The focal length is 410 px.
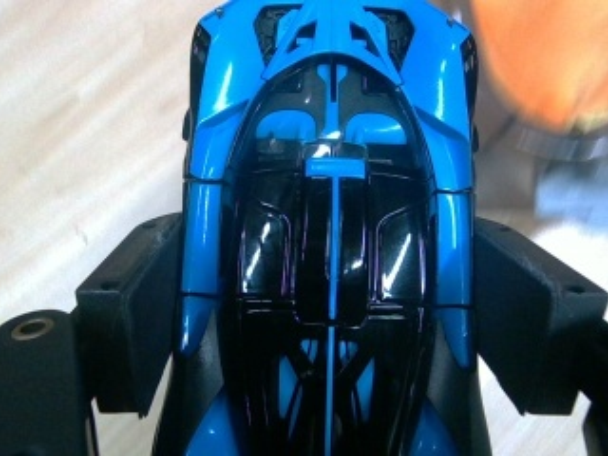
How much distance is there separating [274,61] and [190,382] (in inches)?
2.67

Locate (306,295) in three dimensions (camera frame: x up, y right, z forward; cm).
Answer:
(-1.3, 0.0, 8.0)

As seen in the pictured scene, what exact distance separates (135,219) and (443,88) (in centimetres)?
22.7

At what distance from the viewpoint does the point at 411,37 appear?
0.09 meters

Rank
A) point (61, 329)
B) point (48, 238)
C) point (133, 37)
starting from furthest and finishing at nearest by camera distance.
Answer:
point (133, 37)
point (48, 238)
point (61, 329)

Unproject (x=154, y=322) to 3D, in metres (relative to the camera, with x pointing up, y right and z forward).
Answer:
(-0.017, -0.027, 0.074)

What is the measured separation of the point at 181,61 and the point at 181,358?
27.3cm

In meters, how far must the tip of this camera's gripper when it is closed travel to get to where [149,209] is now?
0.19

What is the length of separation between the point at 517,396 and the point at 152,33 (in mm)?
327

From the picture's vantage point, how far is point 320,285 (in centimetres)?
8.0

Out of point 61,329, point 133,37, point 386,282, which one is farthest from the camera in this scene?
point 133,37

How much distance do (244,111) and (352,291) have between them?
43 millimetres

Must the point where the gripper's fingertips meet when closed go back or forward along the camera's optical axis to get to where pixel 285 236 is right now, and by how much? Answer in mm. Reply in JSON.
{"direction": "back", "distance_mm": 32}

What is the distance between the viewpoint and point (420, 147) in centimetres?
8.6

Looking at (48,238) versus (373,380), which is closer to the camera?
(373,380)

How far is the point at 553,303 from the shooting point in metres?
0.07

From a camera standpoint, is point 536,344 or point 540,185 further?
point 540,185

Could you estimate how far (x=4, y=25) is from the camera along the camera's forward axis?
30.6 centimetres

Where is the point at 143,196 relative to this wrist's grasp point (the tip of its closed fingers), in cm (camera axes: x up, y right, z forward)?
(2.9, -11.1, 15.6)

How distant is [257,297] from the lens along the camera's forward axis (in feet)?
0.27

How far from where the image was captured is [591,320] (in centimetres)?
6.9

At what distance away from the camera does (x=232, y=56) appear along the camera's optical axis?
0.09m

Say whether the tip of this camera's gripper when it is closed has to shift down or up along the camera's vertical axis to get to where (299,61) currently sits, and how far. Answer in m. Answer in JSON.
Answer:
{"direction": "up", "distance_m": 0.043}

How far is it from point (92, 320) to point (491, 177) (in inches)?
10.57

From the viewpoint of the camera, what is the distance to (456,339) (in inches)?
3.22

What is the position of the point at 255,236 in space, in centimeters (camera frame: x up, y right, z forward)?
(-0.2, -1.0, 8.3)

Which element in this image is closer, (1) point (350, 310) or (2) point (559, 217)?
(1) point (350, 310)
